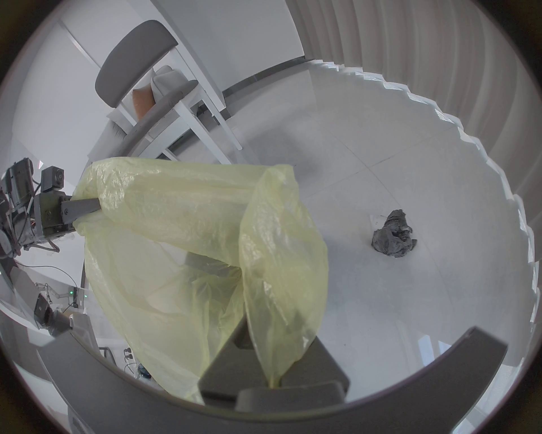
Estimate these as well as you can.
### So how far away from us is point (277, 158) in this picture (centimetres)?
65.1 centimetres

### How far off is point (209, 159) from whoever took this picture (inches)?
34.9 inches

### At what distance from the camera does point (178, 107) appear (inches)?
9.8 inches

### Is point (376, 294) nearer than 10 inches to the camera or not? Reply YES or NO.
NO

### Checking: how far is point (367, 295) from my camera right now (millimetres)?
327 millimetres

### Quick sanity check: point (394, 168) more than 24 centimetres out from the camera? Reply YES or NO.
YES

